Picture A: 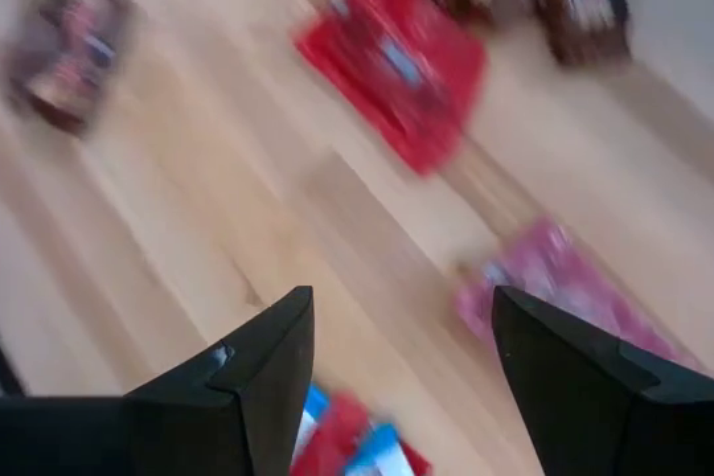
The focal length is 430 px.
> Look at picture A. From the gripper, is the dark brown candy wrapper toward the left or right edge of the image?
left
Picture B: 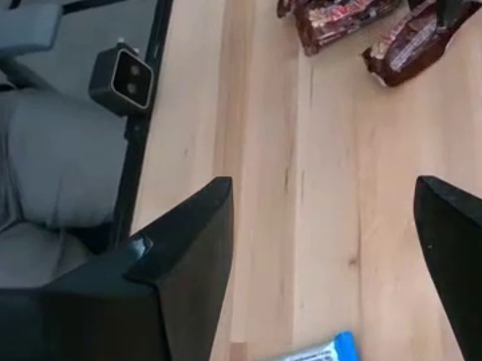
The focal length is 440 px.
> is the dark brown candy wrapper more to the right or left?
right
